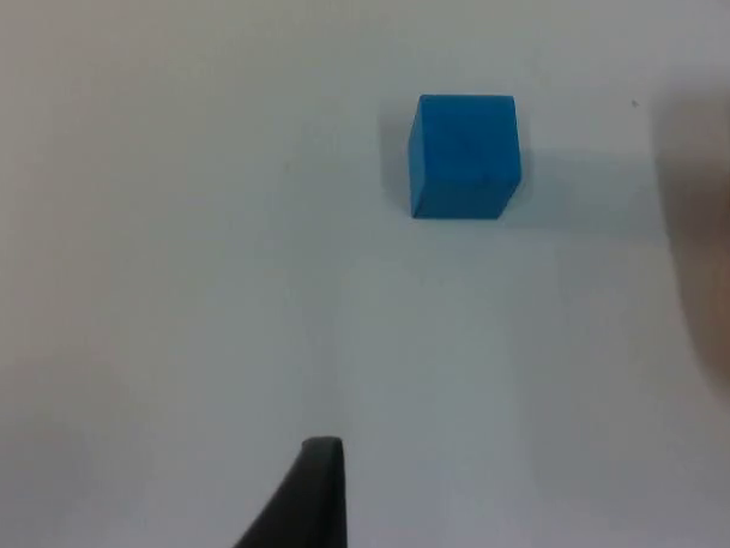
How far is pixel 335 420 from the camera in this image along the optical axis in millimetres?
361

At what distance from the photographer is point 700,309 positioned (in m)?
0.397

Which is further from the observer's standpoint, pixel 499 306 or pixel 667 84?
pixel 667 84

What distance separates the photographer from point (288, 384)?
0.366m

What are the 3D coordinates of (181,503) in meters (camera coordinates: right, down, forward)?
(-0.085, 0.106, 0.343)

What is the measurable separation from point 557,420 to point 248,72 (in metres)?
0.261

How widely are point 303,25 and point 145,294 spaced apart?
0.627ft

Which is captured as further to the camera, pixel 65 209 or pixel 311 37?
pixel 311 37

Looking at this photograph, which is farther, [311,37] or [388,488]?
[311,37]

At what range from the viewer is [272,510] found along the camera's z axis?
90mm

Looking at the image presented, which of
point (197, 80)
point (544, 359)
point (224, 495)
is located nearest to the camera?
point (224, 495)

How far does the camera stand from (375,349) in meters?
0.376

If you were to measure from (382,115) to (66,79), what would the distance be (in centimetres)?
18.1

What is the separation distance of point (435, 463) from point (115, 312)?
17.7cm

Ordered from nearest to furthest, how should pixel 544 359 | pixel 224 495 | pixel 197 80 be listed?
pixel 224 495 < pixel 544 359 < pixel 197 80

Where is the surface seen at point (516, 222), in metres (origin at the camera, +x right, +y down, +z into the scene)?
(0.084, -0.029, 0.409)

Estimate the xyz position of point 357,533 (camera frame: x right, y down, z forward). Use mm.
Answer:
(-3, 121, 344)

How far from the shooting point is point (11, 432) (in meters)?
0.349

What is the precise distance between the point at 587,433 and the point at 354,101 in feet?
0.736

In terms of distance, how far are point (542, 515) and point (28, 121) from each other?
34.1 cm

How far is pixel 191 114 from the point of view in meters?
0.420

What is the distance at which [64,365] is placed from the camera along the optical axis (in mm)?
362

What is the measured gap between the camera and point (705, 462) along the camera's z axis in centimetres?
36.7
